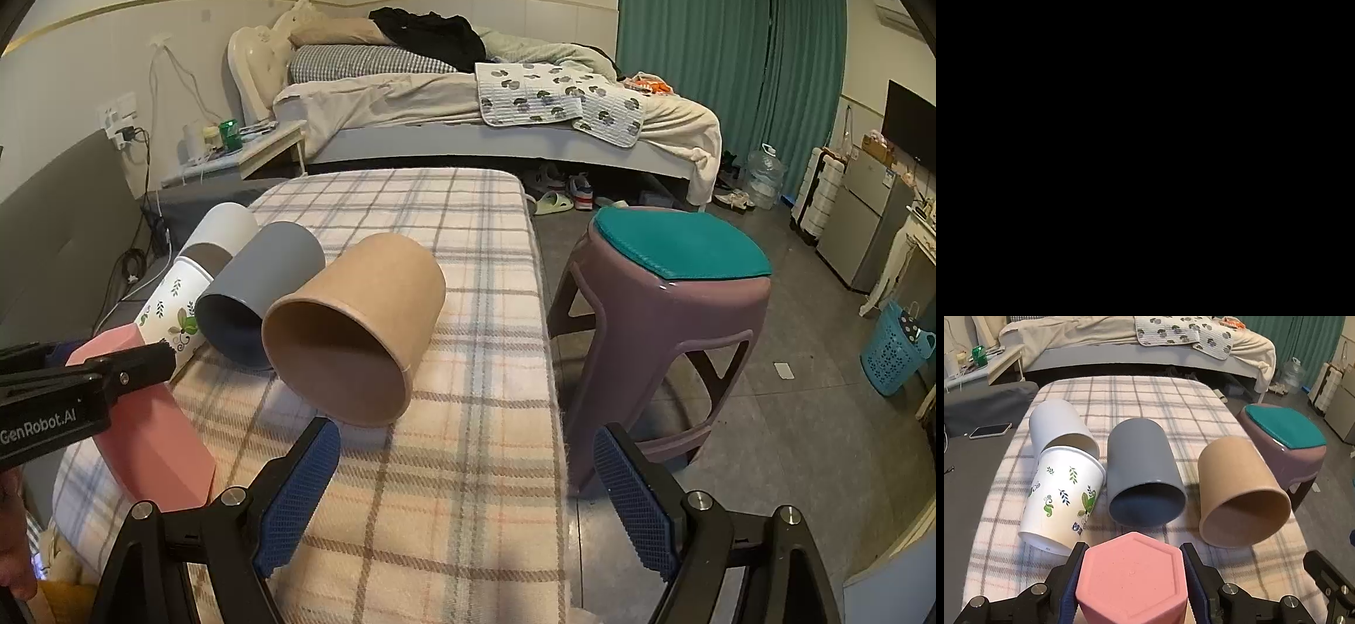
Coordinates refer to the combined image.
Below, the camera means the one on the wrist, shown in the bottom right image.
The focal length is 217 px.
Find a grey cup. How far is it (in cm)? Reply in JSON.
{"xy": [1142, 470], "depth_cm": 17.0}
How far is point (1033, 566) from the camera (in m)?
0.180
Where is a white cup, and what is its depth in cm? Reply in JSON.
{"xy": [1057, 428], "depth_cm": 20.1}
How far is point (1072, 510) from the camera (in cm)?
16.6
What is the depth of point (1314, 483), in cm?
101.1
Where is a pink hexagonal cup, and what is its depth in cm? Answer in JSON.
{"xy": [1132, 601], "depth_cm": 7.8}
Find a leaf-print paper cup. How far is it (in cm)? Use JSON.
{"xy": [1064, 498], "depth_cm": 16.3}
